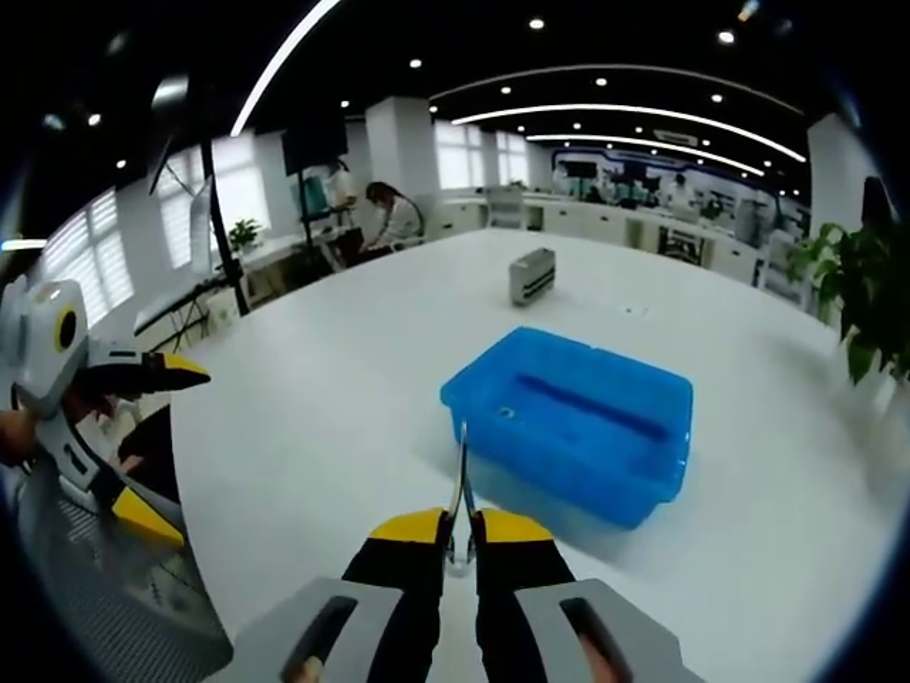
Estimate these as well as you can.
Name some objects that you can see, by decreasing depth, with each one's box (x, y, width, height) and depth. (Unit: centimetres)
black monitor: [562, 161, 35, 18]; 432.9 cm
black monitor: [623, 159, 24, 25]; 385.3 cm
white cabinet: [438, 203, 47, 35]; 323.3 cm
gray mesh chair: [486, 186, 42, 45]; 270.1 cm
white cabinet: [543, 203, 43, 35]; 241.2 cm
green potted plant: [229, 219, 33, 33]; 220.6 cm
white cabinet: [584, 208, 43, 38]; 217.3 cm
black monitor: [282, 107, 66, 68]; 126.9 cm
gray box: [509, 248, 47, 58]; 43.2 cm
blue plastic bin: [441, 327, 251, 201]; 22.6 cm

